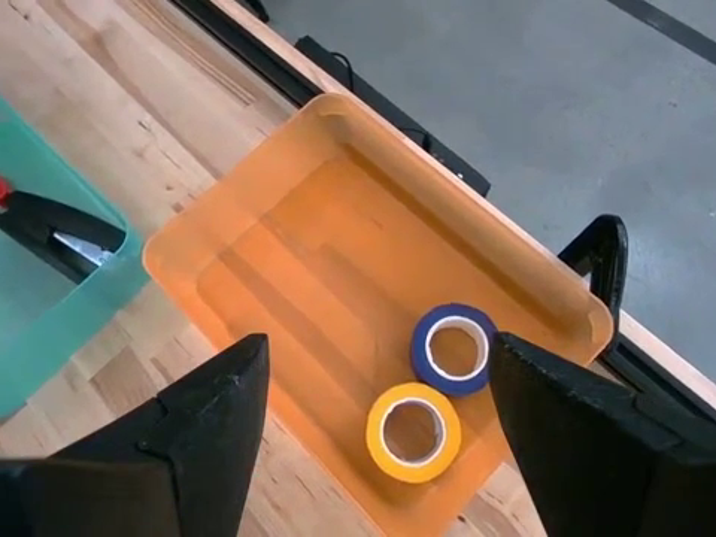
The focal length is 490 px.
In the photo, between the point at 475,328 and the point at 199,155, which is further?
the point at 199,155

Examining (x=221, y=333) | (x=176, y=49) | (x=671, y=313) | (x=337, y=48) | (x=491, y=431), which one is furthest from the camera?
(x=337, y=48)

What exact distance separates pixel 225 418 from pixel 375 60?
159.1cm

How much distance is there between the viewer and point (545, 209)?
132.6 centimetres

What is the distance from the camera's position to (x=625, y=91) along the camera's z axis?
1.443m

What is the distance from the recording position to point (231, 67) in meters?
0.449

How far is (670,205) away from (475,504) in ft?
4.235

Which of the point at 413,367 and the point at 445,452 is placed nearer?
the point at 445,452

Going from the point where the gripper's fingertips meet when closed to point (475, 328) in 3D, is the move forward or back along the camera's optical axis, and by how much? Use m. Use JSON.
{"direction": "forward", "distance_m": 0.231}

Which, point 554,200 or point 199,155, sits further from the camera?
point 554,200

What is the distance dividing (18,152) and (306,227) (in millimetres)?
280

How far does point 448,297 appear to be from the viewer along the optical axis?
14.45 inches

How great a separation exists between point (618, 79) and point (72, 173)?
1.538 meters

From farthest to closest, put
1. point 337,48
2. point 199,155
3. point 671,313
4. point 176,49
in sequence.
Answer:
point 337,48 → point 671,313 → point 176,49 → point 199,155

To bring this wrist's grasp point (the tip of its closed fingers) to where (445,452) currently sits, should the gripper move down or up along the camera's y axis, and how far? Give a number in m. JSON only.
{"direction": "down", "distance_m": 0.098}

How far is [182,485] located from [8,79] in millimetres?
550

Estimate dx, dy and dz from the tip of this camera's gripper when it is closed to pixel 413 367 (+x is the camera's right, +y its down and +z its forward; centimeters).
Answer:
(3.2, 5.0, 22.8)

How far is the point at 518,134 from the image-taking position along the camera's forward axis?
1.409 meters

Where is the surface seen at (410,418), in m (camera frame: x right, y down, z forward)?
(0.037, 0.104, 0.338)

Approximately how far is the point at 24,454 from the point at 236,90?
1.123ft

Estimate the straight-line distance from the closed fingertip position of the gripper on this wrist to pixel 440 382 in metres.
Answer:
0.232

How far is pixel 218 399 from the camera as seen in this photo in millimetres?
73

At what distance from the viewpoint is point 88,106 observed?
17.36 inches

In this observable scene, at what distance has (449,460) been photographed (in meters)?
0.307

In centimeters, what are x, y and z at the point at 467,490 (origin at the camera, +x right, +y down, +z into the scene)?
(6.9, 13.9, 30.6)

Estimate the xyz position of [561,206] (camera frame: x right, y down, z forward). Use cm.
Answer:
(54.9, -16.7, 132.7)

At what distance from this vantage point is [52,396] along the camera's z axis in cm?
35.4
